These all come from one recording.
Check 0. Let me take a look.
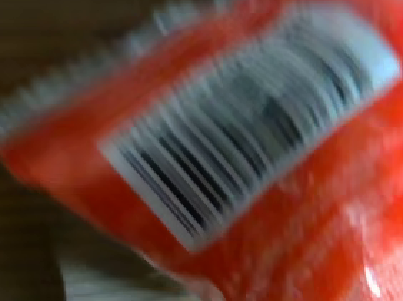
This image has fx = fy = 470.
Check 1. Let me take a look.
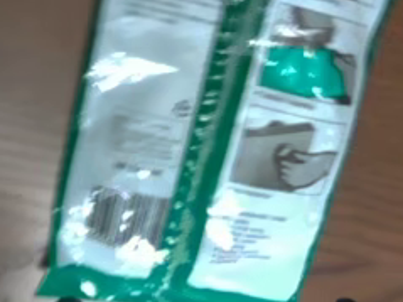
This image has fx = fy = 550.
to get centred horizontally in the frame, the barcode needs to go right.
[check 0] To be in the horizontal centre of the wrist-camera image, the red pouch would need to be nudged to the left.
